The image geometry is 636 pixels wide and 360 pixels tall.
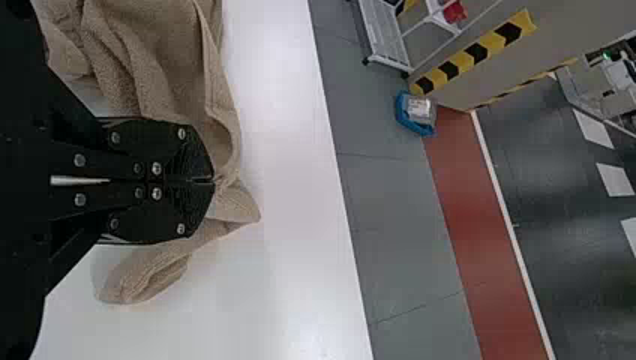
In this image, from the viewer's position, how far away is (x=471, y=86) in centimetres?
228.8

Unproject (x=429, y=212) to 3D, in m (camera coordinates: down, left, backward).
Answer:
(0.206, -0.655, -1.995)

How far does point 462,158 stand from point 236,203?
96.02 inches

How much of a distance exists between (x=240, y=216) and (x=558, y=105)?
5845mm

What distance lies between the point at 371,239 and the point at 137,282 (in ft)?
4.608

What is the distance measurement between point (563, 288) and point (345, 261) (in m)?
3.299

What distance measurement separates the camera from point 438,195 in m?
2.118

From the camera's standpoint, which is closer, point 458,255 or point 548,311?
point 458,255

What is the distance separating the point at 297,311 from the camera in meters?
0.389

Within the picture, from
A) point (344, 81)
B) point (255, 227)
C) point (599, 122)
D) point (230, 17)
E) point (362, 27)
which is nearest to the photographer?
point (255, 227)

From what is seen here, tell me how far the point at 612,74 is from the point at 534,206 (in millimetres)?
5202

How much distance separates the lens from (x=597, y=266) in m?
3.603

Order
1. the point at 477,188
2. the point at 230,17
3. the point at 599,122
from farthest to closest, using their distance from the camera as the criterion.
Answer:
the point at 599,122
the point at 477,188
the point at 230,17

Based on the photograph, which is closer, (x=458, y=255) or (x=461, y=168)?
(x=458, y=255)

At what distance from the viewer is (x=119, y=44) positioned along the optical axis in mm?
317

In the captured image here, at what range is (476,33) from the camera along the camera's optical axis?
75.01 inches

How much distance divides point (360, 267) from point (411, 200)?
23.76 inches

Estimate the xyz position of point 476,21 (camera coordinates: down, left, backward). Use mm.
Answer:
(-913, -891, -1878)

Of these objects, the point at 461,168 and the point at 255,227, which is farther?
the point at 461,168

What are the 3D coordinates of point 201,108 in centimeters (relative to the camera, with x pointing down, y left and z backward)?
(-7.3, 12.7, -34.1)

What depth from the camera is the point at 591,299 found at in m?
3.186

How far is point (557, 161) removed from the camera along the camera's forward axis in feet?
12.933

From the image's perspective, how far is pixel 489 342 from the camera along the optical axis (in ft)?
6.404
